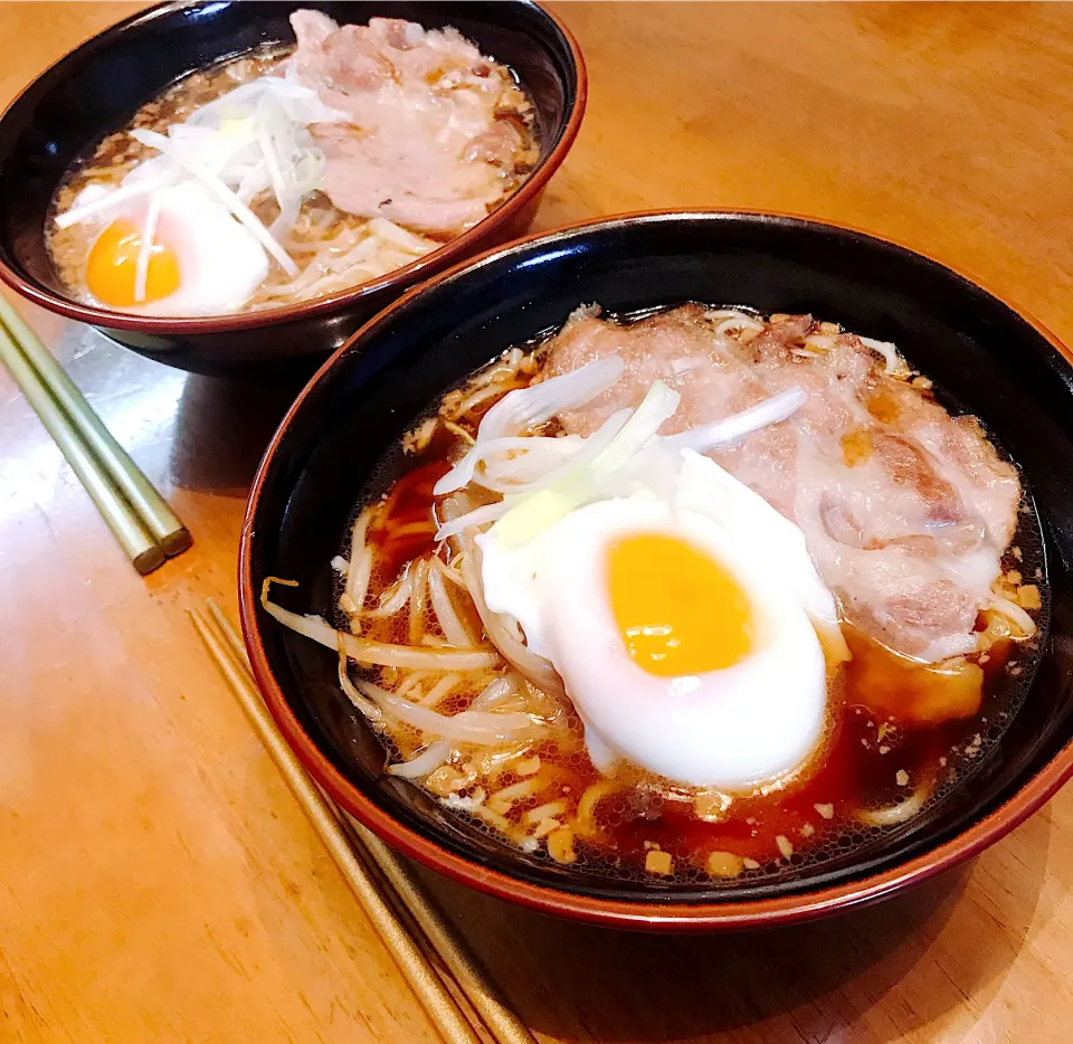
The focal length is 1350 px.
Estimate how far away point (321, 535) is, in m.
0.34
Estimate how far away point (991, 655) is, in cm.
30.3
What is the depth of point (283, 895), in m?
0.31
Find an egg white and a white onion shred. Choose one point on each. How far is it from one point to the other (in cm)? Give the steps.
Egg white: at (683, 709), depth ≈ 28.9 cm
White onion shred: at (533, 411), depth ≈ 35.2 cm
Gap across the image ≈ 7.6 cm
Depth gap = 35.2 - 28.9 = 6.3 cm
Total distance = sqrt(gap across the image^2 + depth gap^2) = sqrt(7.6^2 + 6.3^2) = 9.9 cm
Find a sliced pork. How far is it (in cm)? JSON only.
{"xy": [832, 462], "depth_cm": 33.4}
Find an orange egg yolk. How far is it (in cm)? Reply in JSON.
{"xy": [676, 606], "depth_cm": 29.8}
